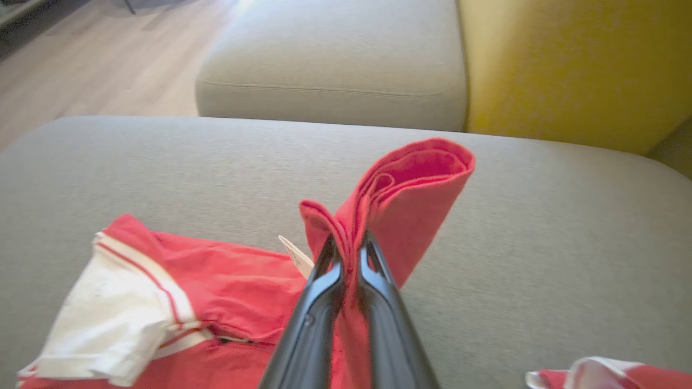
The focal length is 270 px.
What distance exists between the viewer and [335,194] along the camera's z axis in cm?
31.0

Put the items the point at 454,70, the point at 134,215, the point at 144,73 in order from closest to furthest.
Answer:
the point at 134,215, the point at 454,70, the point at 144,73

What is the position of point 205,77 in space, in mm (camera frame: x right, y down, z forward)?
(-302, -249, 575)

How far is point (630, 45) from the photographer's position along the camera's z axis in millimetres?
318

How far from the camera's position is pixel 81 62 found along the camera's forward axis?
142.2cm

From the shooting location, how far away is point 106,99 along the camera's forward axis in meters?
1.19

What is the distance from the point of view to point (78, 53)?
58.89 inches

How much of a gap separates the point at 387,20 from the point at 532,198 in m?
0.52

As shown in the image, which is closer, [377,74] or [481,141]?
[481,141]

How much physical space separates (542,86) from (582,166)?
146mm

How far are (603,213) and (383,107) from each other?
373 mm

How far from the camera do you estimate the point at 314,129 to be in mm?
392

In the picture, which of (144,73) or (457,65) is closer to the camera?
(457,65)

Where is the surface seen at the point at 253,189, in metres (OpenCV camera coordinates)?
(-0.112, -0.004, 0.325)

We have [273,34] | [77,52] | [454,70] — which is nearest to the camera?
[454,70]

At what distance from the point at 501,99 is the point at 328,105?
31.0cm

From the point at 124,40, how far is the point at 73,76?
35.3 cm

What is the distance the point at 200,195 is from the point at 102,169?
0.19 metres

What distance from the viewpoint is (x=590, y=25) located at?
1.042ft

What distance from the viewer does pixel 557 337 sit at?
21.5 centimetres

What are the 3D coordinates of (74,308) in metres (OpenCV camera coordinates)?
(-0.247, 0.105, 0.234)

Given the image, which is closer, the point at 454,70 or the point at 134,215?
the point at 134,215

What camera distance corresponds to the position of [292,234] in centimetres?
28.3
